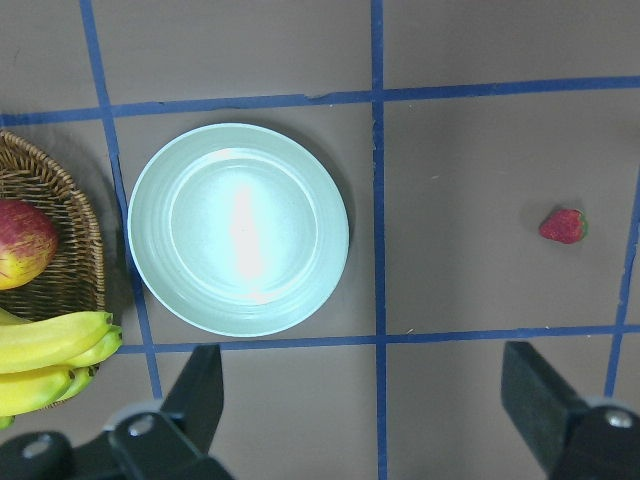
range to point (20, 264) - 0.38 meters.
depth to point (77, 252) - 0.43 meters.
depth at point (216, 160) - 0.41 meters.
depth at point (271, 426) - 0.51 meters.
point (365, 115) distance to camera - 0.41 meters.
